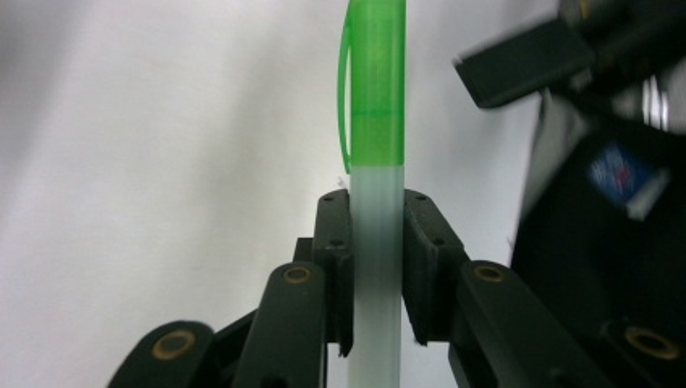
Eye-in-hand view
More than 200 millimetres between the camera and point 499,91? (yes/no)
No.
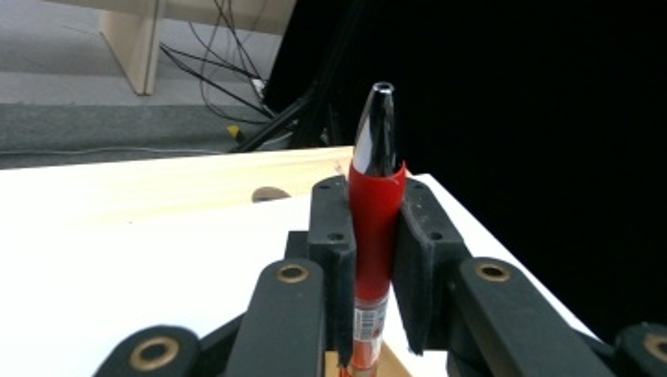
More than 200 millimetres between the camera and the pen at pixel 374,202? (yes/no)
No.
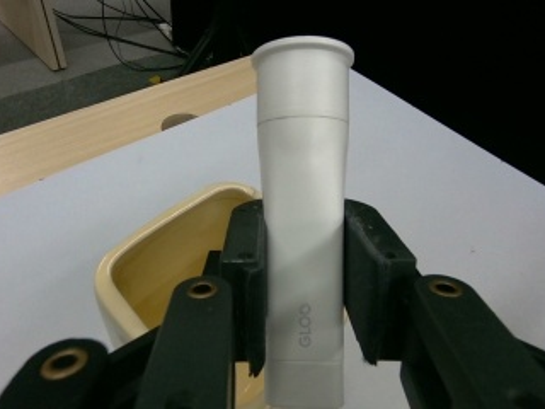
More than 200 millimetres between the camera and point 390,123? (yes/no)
Yes.
